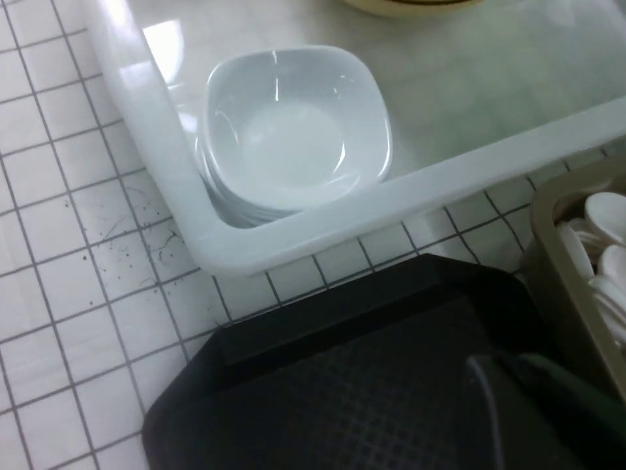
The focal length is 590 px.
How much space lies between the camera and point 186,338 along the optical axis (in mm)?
427

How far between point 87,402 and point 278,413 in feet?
0.436

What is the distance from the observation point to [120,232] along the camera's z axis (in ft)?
1.475

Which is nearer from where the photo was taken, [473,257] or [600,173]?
[600,173]

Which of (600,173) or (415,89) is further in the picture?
(415,89)

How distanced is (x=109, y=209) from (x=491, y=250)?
0.304m

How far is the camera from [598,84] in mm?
554

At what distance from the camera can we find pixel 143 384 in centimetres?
41.1

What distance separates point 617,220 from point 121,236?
36.1cm

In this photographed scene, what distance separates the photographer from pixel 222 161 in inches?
15.42

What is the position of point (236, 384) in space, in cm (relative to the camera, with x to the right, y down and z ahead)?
(-5.4, 10.6, 41.6)

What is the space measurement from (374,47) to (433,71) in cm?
5.7

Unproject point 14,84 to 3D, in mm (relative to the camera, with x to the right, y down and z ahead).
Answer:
(-247, -124, 485)

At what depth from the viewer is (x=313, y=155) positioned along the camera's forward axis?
16.09 inches

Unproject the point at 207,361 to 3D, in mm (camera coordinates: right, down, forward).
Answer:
(-72, 87, 403)

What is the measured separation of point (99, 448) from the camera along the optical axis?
15.49 inches

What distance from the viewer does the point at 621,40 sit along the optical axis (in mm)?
577

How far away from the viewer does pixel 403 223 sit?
1.573 feet

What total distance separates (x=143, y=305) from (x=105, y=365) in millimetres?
49

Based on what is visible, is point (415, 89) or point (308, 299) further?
point (415, 89)

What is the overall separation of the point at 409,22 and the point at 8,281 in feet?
1.337
